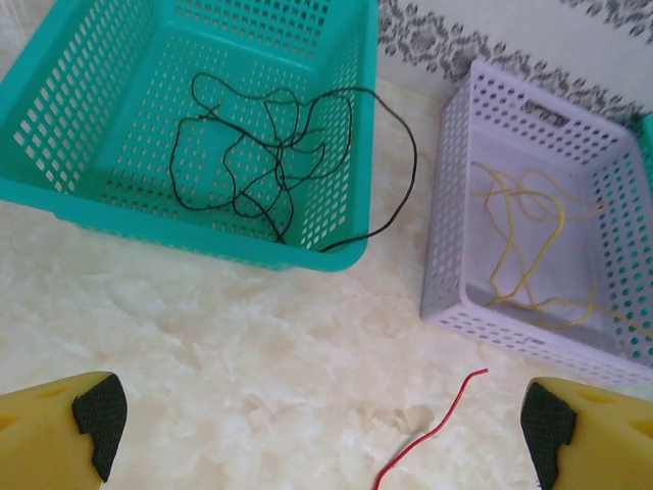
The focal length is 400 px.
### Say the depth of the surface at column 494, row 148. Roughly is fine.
About 22 inches

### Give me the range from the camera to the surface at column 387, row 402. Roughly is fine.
About 14 inches

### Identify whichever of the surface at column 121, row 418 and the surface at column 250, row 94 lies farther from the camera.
The surface at column 250, row 94

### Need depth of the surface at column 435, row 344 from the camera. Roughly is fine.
About 16 inches

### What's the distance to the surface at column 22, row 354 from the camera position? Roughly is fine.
About 11 inches

